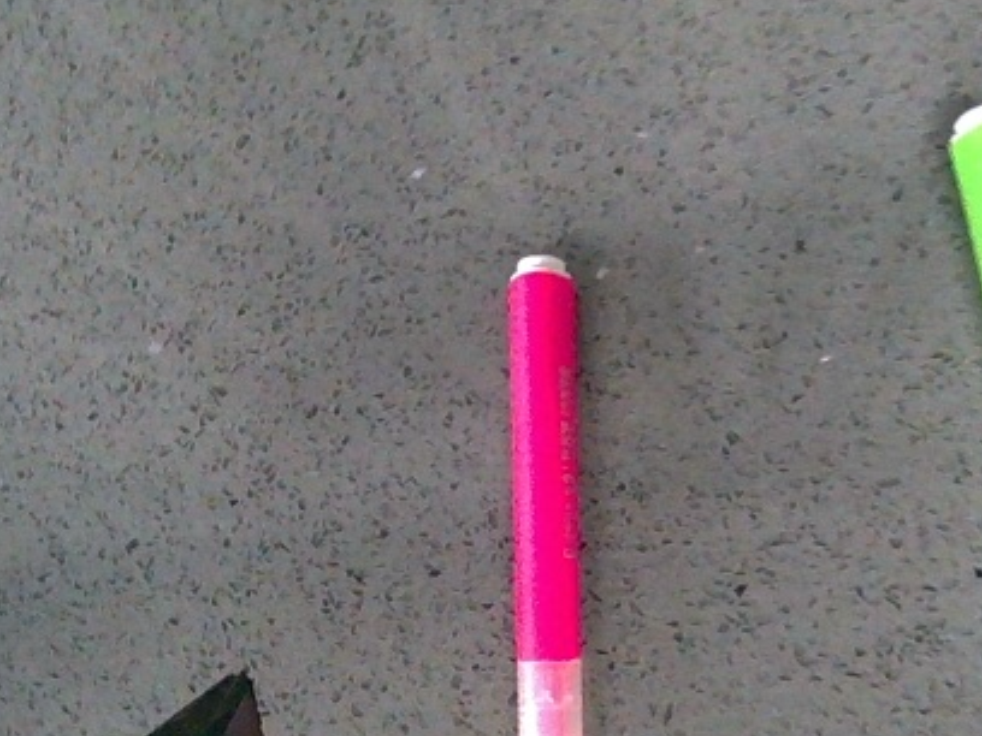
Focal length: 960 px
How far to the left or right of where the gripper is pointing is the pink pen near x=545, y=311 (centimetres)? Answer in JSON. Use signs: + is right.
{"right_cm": -1.2}

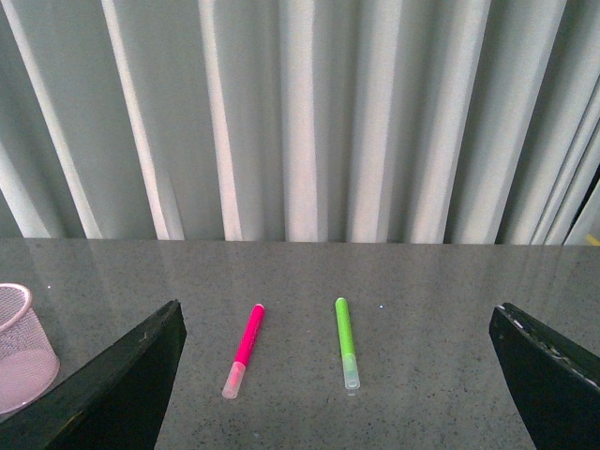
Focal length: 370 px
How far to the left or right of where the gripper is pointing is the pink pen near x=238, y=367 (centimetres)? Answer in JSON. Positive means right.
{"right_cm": -7.6}

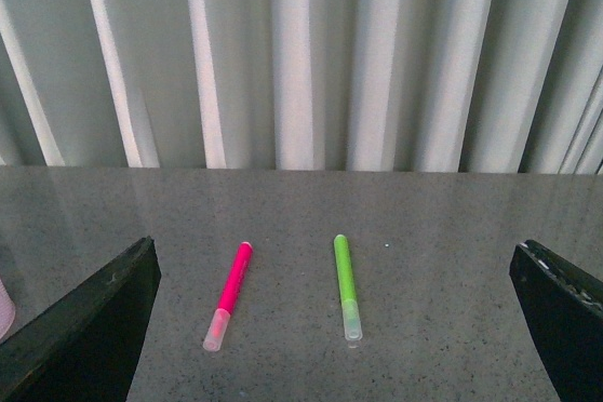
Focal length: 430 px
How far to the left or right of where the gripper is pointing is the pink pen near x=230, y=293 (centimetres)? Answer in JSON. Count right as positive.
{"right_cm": -7.0}

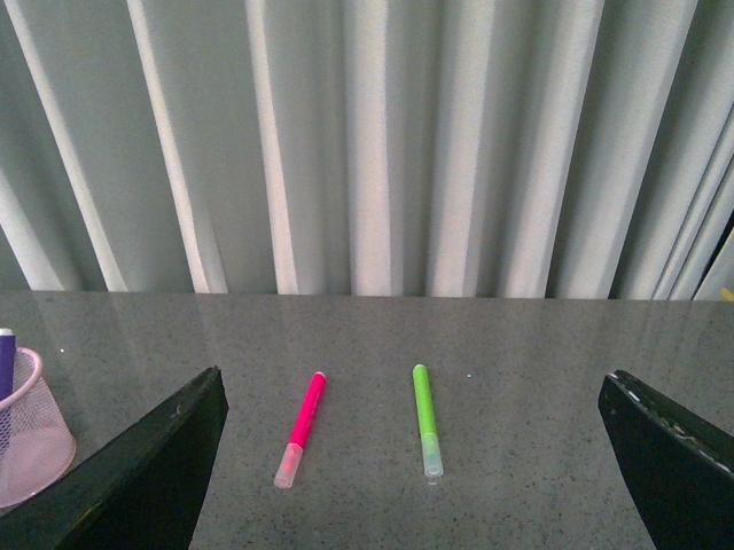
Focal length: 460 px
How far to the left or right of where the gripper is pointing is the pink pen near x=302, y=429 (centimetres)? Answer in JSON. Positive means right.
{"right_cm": -7.0}

